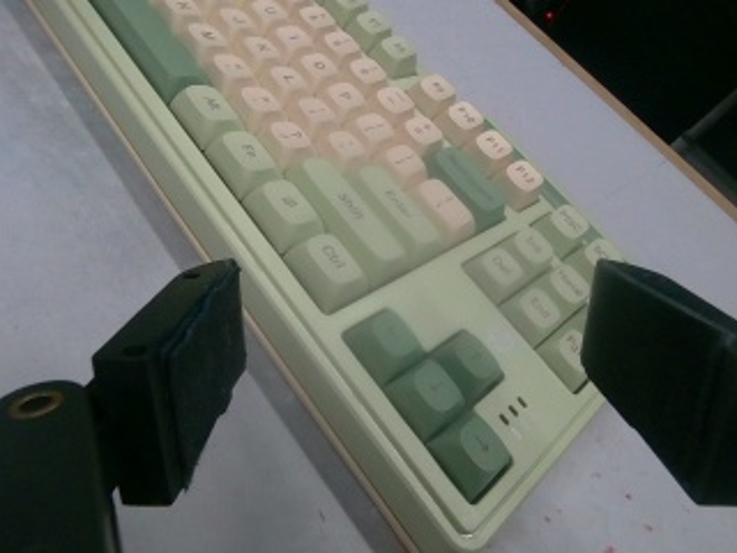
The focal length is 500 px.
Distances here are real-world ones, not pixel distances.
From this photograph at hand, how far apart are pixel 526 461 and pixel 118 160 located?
16.6cm

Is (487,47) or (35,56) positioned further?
(487,47)

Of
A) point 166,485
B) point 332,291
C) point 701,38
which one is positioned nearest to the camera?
point 166,485

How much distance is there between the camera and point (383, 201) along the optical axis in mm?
174

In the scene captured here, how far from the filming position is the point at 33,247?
14.5 centimetres

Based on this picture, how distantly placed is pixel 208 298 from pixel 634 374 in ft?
0.243

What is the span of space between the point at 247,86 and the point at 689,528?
0.233 metres

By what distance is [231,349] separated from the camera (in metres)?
0.092

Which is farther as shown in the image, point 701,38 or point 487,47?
point 701,38

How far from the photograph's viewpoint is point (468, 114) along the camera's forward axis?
0.219 m

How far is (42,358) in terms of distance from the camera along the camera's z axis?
0.129 metres

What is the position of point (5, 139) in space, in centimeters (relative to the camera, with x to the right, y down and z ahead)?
(-11.7, -4.4, 16.2)

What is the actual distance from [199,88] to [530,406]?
0.152 metres

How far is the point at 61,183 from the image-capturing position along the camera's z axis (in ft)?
0.529

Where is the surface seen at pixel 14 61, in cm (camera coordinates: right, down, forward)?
(-12.9, -7.9, 18.3)

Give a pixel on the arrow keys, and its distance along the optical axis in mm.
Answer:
(441,385), 139 mm

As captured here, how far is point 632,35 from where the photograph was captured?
5.143 ft

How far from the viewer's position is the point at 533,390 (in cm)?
15.8
